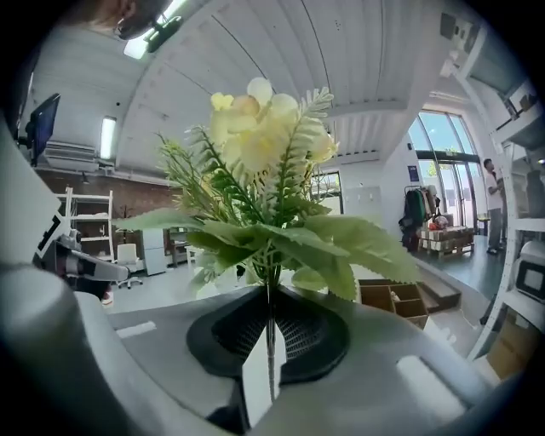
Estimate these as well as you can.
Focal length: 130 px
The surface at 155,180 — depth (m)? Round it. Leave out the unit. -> 2.6
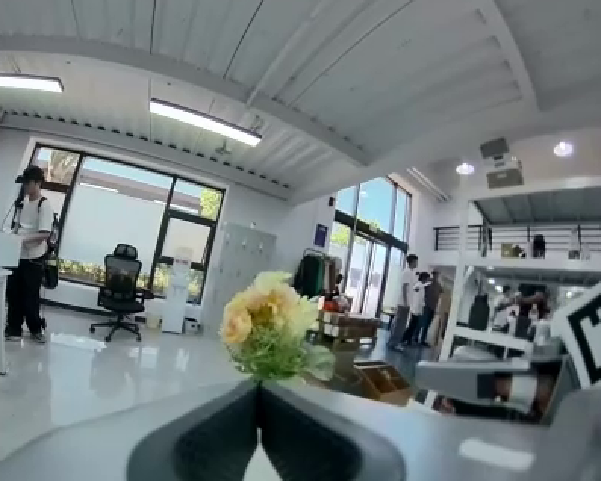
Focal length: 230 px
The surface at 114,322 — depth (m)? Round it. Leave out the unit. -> 2.1
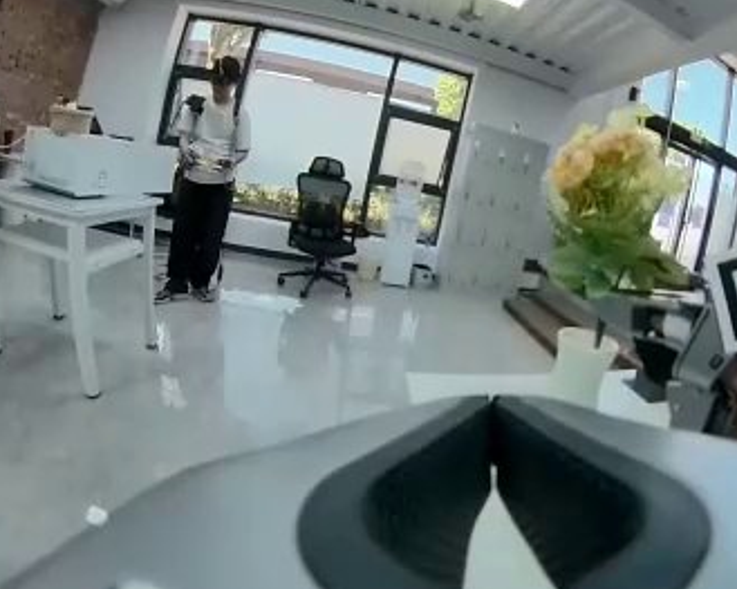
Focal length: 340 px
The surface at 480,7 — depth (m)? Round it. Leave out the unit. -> 2.3
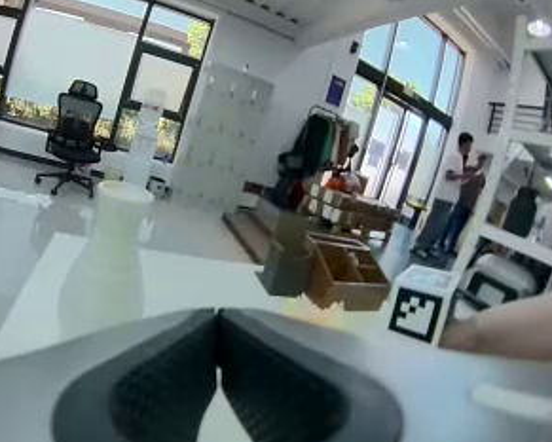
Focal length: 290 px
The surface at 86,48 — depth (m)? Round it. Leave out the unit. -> 2.7
